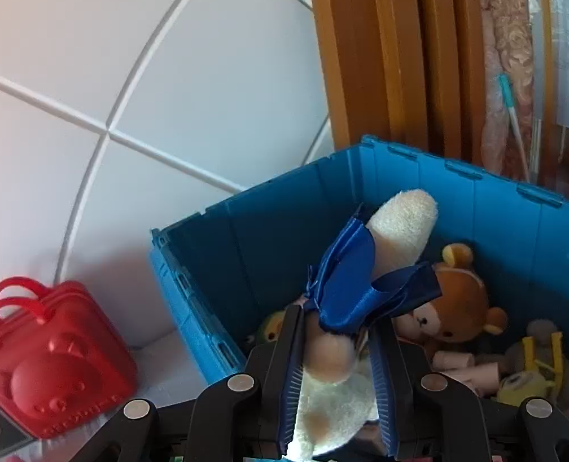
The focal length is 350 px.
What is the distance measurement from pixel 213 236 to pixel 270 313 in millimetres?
187

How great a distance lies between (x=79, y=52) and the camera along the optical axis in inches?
18.39

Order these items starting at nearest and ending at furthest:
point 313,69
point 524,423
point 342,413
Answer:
point 524,423 < point 342,413 < point 313,69

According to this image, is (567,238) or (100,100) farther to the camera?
(100,100)

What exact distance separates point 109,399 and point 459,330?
615 millimetres

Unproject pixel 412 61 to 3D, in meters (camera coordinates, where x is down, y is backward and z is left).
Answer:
(-0.362, -0.637, -0.260)

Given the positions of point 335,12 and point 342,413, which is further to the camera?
point 335,12

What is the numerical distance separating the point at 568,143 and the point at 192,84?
298.8cm

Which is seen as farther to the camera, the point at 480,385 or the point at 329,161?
the point at 329,161

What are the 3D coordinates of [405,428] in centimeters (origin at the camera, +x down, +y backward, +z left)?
(4.4, -6.5, -2.5)

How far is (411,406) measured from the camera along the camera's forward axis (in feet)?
0.227

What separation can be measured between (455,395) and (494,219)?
0.422 meters

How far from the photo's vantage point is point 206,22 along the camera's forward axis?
56.1 cm

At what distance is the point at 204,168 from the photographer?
0.676 metres

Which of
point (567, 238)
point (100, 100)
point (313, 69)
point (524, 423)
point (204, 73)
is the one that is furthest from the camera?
point (313, 69)

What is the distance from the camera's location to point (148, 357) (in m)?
0.683

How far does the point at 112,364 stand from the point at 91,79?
19.29 inches

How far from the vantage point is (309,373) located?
4.02 inches

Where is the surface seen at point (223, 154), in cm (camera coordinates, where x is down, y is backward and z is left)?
(-15.2, -68.5, 12.6)

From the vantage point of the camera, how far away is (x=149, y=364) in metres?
0.666

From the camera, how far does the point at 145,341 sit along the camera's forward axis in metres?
0.726

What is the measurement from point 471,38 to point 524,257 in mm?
653

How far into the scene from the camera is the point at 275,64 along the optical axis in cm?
66.5
